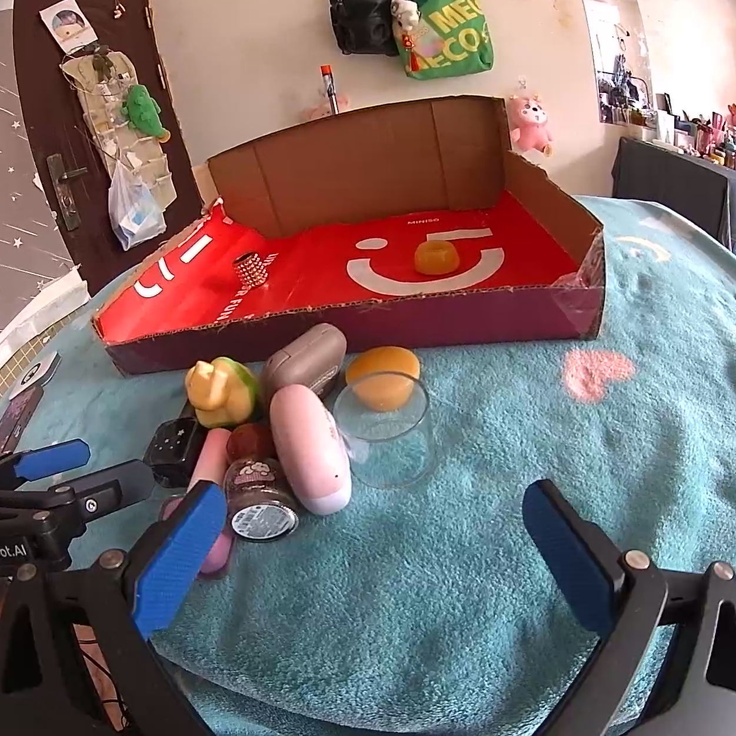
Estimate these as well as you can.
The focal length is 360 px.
- How wide does the hand have to open to take the pink case at pixel (311, 450)? Roughly is fine.
- 1 inch wide.
- How much distance separates the camera from the cardboard box at pixel (337, 200)? Roughly is fine.
- 15 inches, roughly.
- Need depth of the patterned cylinder at pixel (249, 267) from the camera. Roughly is fine.
- Somewhere near 12 inches.
